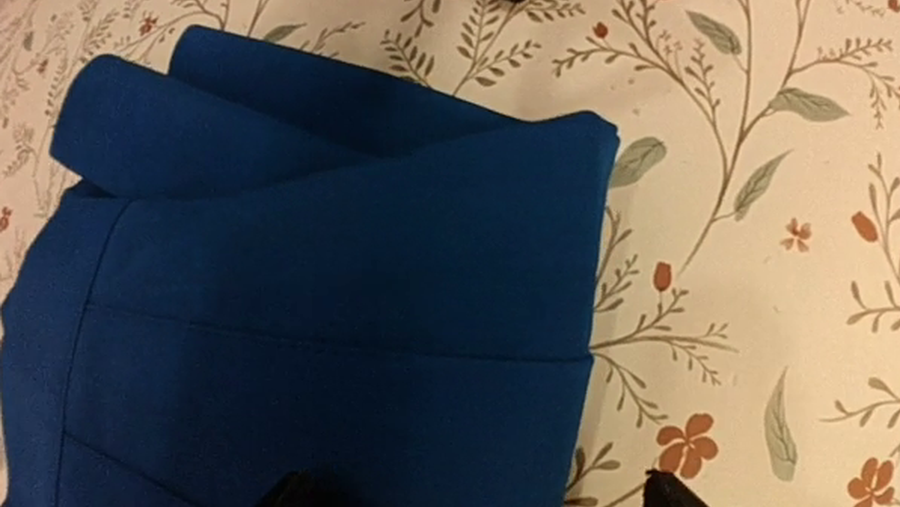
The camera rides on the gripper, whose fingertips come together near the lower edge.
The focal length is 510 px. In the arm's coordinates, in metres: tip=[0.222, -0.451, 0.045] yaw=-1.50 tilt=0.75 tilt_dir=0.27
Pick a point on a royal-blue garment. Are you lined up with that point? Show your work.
Royal-blue garment: pixel (332, 293)
Spot straight below the gripper: (479, 500)
Offset right in the picture ≈ -0.032 m
Offset up in the picture ≈ 0.042 m
Picture right, in the arm's axes = (cos(yaw), sin(yaw)) = (cos(-1.50), sin(-1.50)) = (0.071, -0.997)
Picture up, in the arm's axes = (-sin(yaw), cos(yaw)) = (0.997, 0.071)
Move = offset right × picture right + offset up × picture up = -0.032 × (0.071, -0.997) + 0.042 × (0.997, 0.071) = (0.040, 0.035) m
Target = tip + move = (0.222, -0.451) + (0.040, 0.035) = (0.262, -0.416) m
Length of the move = √(0.040² + 0.035²) = 0.053 m
Lined up (within 0.02 m)? 0.053 ≥ 0.02, so no
